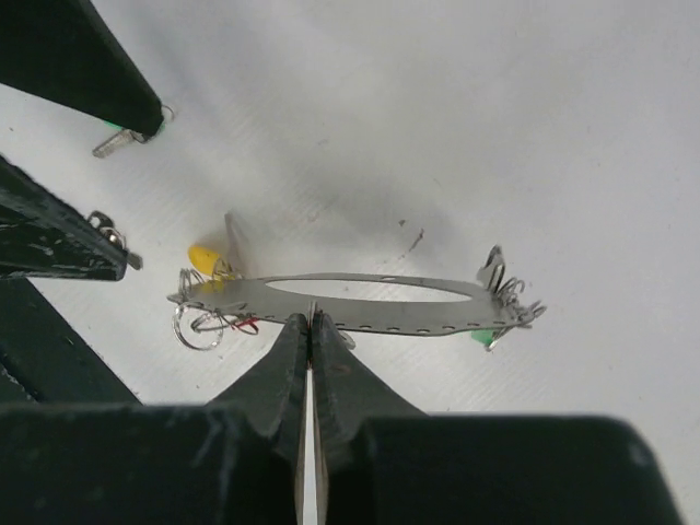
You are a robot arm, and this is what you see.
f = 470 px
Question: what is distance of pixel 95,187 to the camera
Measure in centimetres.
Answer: Its depth is about 32.1 centimetres.

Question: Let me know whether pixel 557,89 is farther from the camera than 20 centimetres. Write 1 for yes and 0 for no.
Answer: 1

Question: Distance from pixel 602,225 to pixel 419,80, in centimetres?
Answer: The distance is about 16.0 centimetres.

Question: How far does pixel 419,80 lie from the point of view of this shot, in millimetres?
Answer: Depth: 321 millimetres.

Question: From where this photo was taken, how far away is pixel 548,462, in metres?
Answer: Close to 0.032 metres.

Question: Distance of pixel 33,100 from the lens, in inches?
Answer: It's roughly 12.3 inches from the lens.

